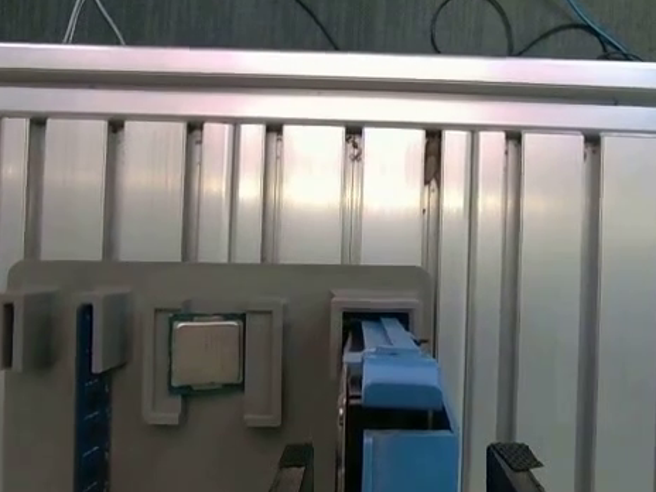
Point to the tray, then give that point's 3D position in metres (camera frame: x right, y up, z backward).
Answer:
(217, 290), at (-0.053, -0.021, -0.273)

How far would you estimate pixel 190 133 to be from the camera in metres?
0.294

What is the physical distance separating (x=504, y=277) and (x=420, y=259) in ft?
0.141

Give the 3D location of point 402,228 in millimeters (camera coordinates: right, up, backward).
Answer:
(37, 9, -278)

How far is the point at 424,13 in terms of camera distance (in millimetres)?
1126

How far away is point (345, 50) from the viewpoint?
1.138 metres

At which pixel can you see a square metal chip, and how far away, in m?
(208, 351), 0.264 m

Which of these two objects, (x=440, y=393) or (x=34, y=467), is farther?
(x=34, y=467)

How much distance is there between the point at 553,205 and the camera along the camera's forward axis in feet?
0.899

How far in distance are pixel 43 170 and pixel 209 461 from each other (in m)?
0.169

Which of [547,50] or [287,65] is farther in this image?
[547,50]

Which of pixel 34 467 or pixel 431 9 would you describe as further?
pixel 431 9

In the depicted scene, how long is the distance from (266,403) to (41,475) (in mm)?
117

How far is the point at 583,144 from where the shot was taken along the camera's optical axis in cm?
27.4

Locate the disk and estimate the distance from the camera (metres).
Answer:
[406,399], 0.119 metres

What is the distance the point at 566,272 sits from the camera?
27.3 centimetres

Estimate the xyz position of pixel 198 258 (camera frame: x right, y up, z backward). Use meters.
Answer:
(-0.064, -0.006, -0.285)

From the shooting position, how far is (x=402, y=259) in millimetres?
278

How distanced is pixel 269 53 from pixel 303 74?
2.0 cm

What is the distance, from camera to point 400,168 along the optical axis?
28.0cm
